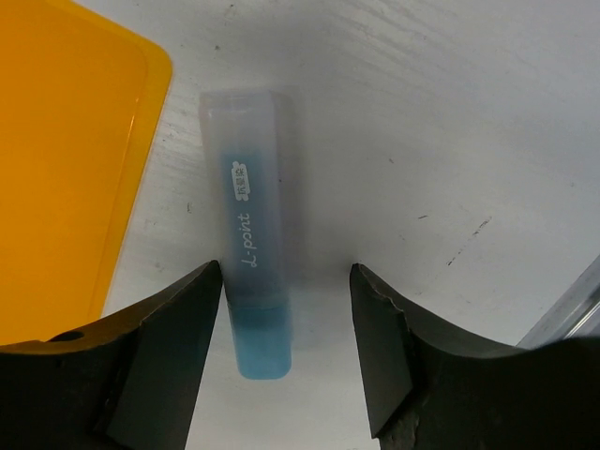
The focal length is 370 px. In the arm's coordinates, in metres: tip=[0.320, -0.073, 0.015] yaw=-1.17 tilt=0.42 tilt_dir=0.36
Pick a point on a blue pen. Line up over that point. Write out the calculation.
Blue pen: pixel (236, 119)
Where the gripper would land: (284, 271)
Offset right in the picture: about -0.015 m
Offset up in the picture: about 0.060 m
Picture right, in the arm's axes = (cos(yaw), sin(yaw)) = (cos(-1.17), sin(-1.17)) = (0.390, -0.921)
Picture up, in the arm's axes = (-sin(yaw), cos(yaw)) = (0.921, 0.390)
Move = offset right * picture right + offset up * picture up = -0.015 * (0.390, -0.921) + 0.060 * (0.921, 0.390) = (0.049, 0.037) m
New position = tip + move = (0.320, -0.073) + (0.049, 0.037) = (0.369, -0.036) m
Distance to move = sqrt(0.049^2 + 0.037^2) = 0.061 m
Lined up to begin with (within 0.02 m)? 0.061 >= 0.02, so no
